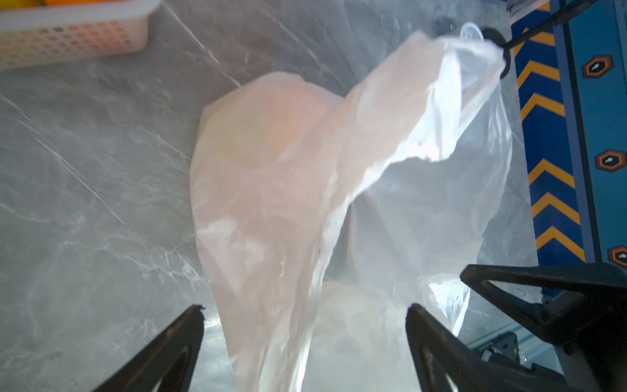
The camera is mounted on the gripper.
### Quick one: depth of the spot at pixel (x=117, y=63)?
About 267 millimetres.

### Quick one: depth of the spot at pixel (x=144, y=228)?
About 267 millimetres.

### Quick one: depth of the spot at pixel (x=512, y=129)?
About 537 millimetres.

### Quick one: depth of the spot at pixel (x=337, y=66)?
About 373 millimetres.

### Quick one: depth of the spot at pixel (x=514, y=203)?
About 524 millimetres.

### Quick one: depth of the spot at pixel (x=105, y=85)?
About 261 millimetres.

